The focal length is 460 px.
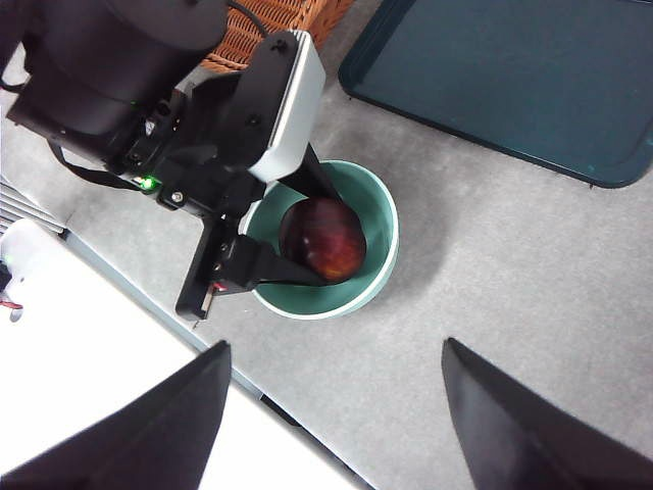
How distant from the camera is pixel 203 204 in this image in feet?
0.818

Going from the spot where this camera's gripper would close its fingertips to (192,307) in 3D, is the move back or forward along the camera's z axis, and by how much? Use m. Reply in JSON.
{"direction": "forward", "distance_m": 0.125}

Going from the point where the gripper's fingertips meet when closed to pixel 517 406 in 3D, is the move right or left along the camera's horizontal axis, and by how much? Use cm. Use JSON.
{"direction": "right", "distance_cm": 3.3}

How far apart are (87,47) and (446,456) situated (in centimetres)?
29.6

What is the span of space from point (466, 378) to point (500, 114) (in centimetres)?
30.9

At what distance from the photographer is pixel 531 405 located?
0.085m

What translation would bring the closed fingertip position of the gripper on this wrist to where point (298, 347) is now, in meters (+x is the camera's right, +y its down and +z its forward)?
(-0.029, 0.052, 0.237)

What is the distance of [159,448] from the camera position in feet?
0.273

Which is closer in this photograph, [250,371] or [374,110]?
[250,371]

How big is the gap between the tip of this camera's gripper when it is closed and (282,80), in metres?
0.146

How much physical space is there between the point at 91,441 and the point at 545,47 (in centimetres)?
40.5

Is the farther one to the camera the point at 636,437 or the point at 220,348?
the point at 636,437

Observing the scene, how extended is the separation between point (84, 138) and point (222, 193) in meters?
0.071

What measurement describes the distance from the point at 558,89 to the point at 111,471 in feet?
1.246

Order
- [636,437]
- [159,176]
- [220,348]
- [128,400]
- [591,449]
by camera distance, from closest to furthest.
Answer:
[591,449]
[220,348]
[159,176]
[636,437]
[128,400]

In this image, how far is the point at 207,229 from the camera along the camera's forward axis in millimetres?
259

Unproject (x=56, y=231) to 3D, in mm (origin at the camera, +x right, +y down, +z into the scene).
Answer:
(-307, -14, 510)

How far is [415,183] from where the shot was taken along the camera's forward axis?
0.372 m

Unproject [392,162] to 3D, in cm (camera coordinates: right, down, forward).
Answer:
(4.9, -6.8, 38.7)

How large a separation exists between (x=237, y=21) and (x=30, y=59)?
0.364 meters

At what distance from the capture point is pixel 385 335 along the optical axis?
0.339m

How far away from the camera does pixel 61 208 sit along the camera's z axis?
0.517 metres

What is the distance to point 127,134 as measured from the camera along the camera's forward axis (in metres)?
0.213

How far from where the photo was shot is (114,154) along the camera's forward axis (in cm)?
21.5

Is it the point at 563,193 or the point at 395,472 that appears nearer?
the point at 395,472

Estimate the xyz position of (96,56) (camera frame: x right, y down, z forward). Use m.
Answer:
(-0.090, -0.071, 0.175)

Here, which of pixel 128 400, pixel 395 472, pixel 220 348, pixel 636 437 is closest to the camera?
pixel 220 348
